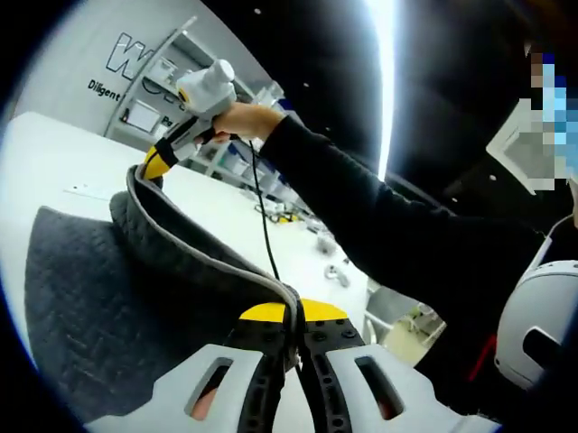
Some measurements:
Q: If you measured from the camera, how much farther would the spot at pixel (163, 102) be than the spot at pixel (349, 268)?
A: 0.66 m
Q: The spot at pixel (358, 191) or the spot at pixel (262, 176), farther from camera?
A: the spot at pixel (262, 176)
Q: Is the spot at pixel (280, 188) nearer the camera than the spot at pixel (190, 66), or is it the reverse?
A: the spot at pixel (190, 66)
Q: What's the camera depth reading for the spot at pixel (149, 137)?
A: 1.59 m
